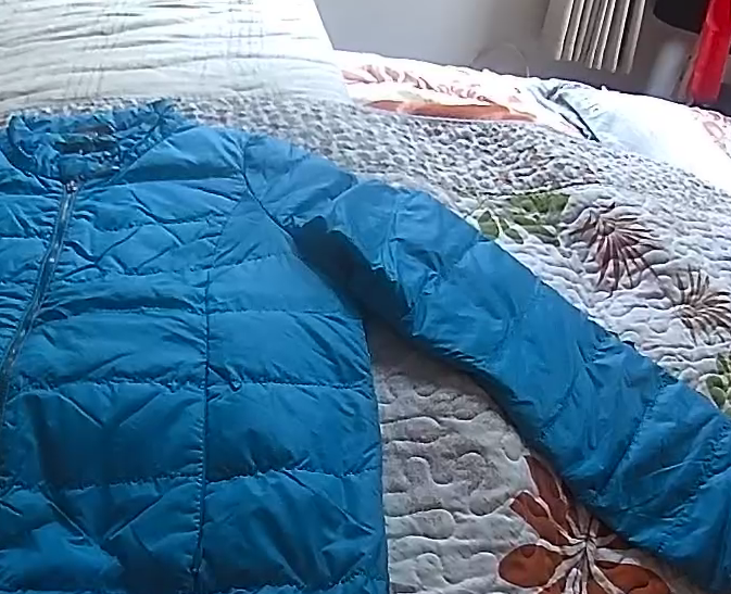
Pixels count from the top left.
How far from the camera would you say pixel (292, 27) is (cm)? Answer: The depth is 95.3 cm.
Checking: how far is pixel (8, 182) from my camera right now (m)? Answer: Roughly 0.547 m.
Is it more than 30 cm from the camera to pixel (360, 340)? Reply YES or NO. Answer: YES
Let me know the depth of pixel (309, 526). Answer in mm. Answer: About 323 mm from the camera.
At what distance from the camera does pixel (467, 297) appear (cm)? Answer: 49.3 cm, roughly.
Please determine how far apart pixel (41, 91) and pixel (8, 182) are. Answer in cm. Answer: It comes to 25.2 cm.
